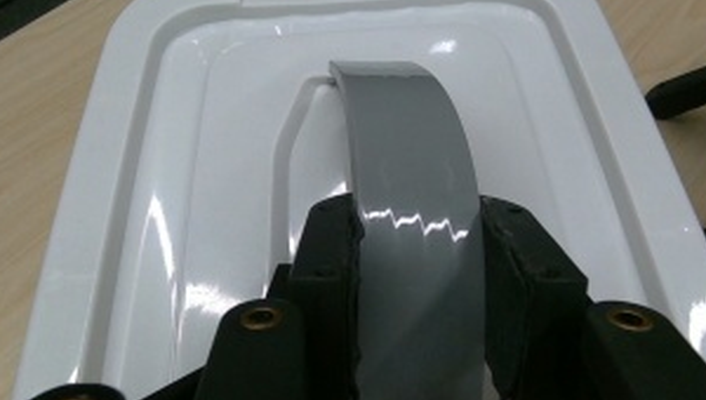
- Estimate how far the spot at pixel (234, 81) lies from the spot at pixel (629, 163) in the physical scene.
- Roughly 0.128 meters.
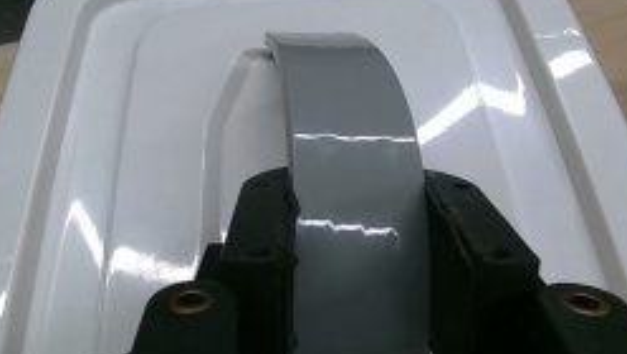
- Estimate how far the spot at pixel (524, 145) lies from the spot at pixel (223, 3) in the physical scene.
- Roughly 0.106 meters.
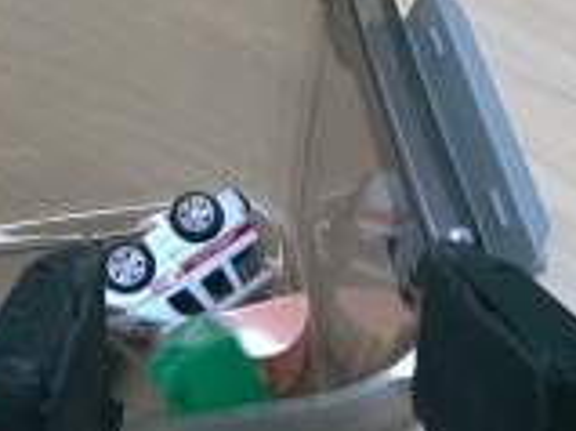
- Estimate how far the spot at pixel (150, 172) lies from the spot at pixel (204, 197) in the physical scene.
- Roughly 0.058 meters.
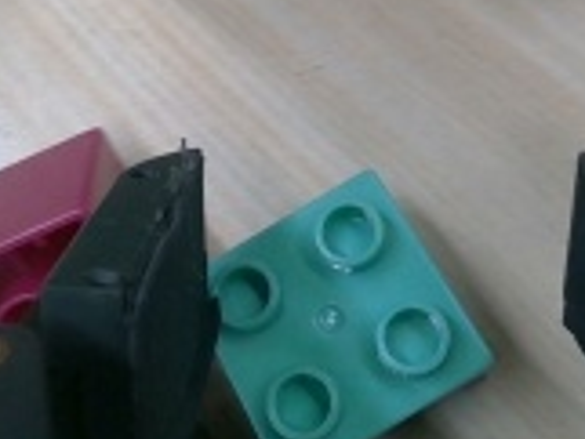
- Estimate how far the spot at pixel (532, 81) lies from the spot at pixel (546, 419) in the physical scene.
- Roughly 0.054 meters.
